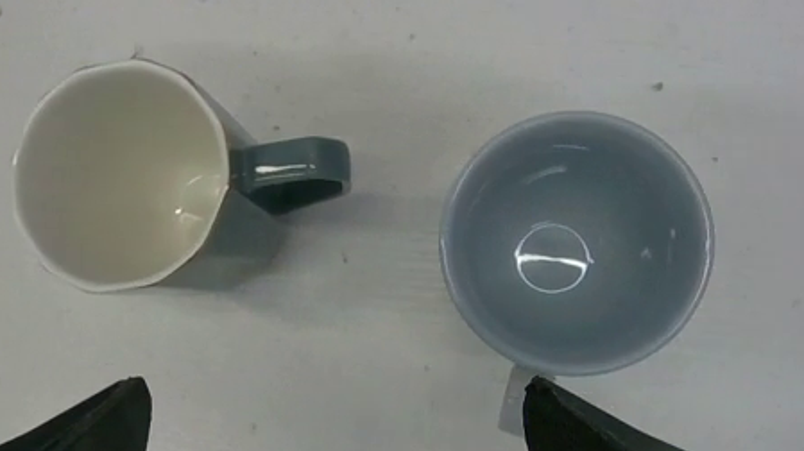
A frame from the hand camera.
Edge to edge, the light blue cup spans 8.5 centimetres.
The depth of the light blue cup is 29.4 centimetres.
